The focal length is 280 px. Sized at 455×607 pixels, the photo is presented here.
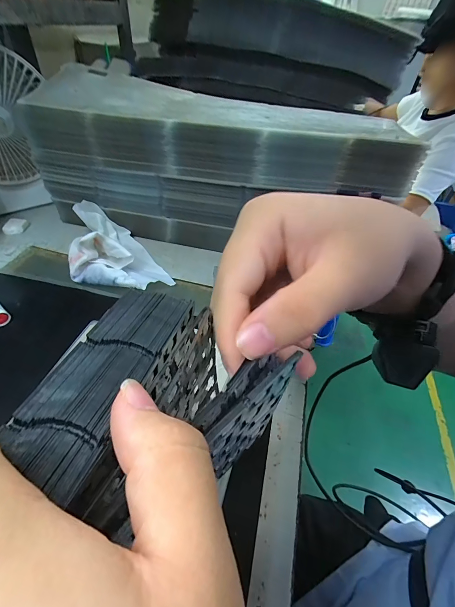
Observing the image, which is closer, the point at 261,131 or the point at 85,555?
the point at 85,555

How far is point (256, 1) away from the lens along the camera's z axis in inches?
17.56

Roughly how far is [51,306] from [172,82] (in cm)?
53.7

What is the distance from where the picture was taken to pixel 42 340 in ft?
0.935

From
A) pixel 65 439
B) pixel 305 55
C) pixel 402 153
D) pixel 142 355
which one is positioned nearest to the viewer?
pixel 65 439

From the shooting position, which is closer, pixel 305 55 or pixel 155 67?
pixel 305 55

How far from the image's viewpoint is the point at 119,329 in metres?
0.121

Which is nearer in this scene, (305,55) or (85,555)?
(85,555)

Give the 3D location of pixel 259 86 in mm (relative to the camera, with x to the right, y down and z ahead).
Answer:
(58, -390, 511)

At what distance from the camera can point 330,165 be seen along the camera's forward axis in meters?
0.299

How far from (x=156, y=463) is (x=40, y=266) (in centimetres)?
37.7

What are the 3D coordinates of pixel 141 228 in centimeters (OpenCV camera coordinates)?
(-12.2, -10.6, 40.3)

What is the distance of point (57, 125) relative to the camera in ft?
1.037

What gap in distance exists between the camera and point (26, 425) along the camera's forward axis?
9.2cm

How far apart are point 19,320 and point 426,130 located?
3.618 feet

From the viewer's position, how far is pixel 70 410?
96 mm

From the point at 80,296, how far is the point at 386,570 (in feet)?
1.440

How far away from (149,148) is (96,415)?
30.7 centimetres

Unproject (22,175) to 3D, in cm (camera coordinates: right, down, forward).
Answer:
(-31.0, -19.4, 43.1)

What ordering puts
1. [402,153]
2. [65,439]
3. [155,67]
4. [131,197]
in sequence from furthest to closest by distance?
[155,67], [131,197], [402,153], [65,439]

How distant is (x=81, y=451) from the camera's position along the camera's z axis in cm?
8.8

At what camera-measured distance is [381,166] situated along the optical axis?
29.3 centimetres

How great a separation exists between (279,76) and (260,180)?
0.997 ft
